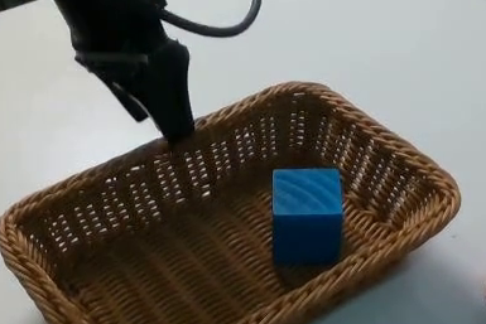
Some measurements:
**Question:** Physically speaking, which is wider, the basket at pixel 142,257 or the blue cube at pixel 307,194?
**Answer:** basket

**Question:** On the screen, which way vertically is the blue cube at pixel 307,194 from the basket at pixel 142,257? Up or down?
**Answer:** up

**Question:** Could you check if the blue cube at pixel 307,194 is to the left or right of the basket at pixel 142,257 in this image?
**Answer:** right

